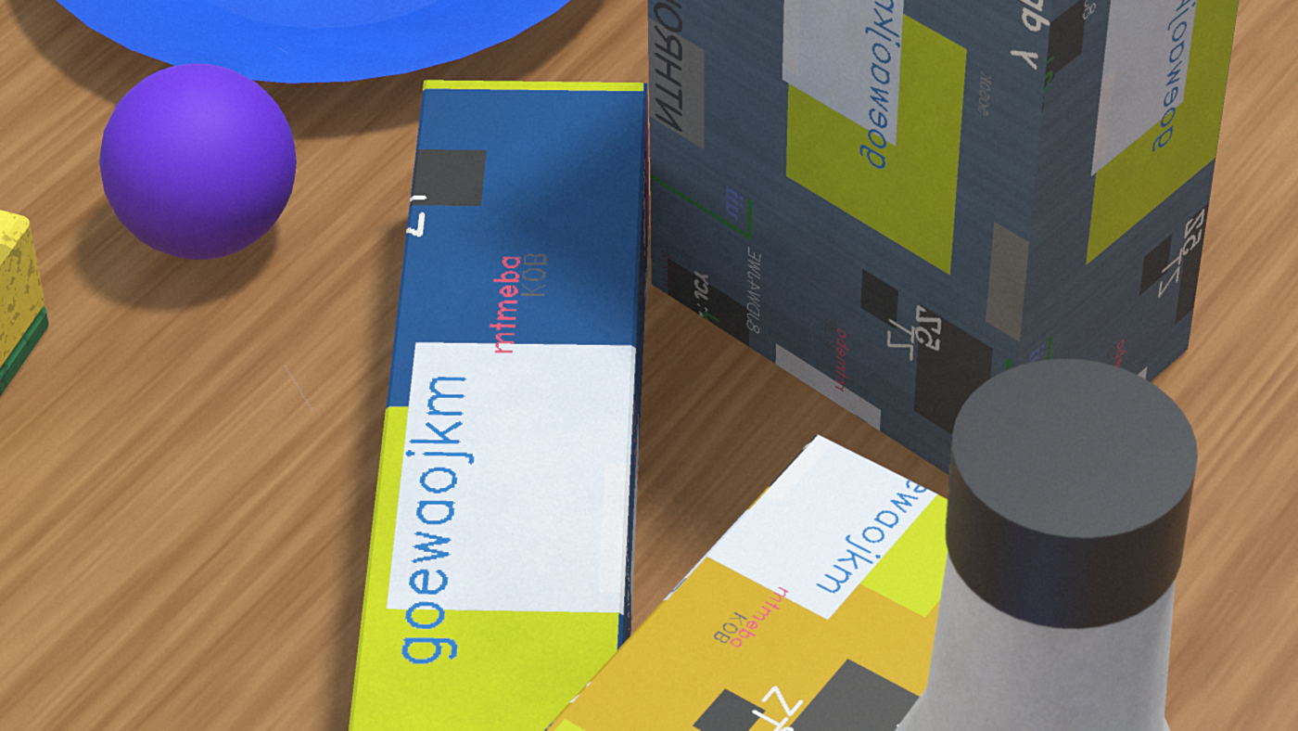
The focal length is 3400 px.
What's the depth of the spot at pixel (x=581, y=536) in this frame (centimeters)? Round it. 66 cm
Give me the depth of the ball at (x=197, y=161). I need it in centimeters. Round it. 74 cm
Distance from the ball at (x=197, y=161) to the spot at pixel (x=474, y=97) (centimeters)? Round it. 6 cm
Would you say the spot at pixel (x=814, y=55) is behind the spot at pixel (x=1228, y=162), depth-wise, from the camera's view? no
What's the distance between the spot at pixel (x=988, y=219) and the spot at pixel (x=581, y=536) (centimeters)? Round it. 10 cm
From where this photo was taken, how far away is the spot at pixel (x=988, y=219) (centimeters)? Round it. 67 cm
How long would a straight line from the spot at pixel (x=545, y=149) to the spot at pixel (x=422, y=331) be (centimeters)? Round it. 6 cm
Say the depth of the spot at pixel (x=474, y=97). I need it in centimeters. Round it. 75 cm
